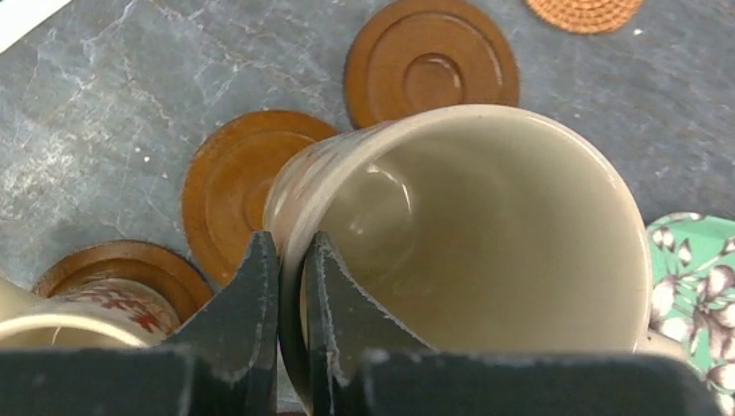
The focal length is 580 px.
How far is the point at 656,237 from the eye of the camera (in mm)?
401

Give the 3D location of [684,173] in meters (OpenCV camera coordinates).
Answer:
(0.211, -0.024, 0.412)

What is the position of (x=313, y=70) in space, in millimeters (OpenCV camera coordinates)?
(-32, -82, 338)

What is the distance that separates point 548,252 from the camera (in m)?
0.18

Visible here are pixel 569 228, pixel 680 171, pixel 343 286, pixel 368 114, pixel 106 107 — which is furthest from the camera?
pixel 680 171

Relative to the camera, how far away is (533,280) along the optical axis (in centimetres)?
18.4

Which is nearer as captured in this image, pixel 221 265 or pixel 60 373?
pixel 60 373

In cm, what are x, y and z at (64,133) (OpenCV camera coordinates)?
(-16.6, -4.1, 29.9)

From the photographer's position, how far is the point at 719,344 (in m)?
0.42

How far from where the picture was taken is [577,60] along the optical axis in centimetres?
38.8

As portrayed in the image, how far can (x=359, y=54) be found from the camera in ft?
1.10

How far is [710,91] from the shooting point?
1.367 ft

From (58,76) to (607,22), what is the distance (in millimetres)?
340

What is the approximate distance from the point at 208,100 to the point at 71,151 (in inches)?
3.16

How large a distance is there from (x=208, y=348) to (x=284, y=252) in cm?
5.0

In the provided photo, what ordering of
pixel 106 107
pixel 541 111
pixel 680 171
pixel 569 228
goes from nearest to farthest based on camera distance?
pixel 569 228
pixel 106 107
pixel 541 111
pixel 680 171

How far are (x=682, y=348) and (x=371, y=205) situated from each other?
0.28 metres

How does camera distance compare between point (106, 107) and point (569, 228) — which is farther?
point (106, 107)

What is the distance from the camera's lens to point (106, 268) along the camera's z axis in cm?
29.8

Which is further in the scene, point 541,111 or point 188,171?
point 541,111

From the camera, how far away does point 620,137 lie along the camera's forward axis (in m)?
0.40

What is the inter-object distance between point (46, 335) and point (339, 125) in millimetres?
205
